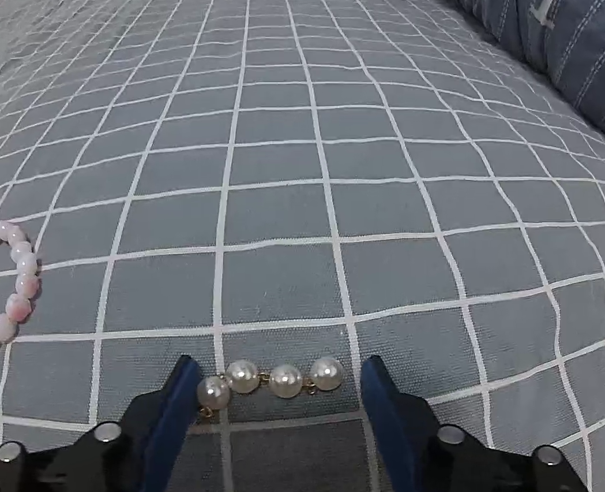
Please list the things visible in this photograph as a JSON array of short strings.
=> ["grey checked fabric", "short strand of pearl-like beads", "pink beaded bracelet", "dark blue stitched fabric item", "two gripper fingers"]
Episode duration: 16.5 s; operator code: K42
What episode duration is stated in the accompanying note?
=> The stated episode duration is 16.5 s.
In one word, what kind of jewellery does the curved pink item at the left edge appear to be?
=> Bracelet
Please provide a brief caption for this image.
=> Gripper poised around pearl-like beads
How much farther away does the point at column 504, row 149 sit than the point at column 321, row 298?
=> 0.066 m
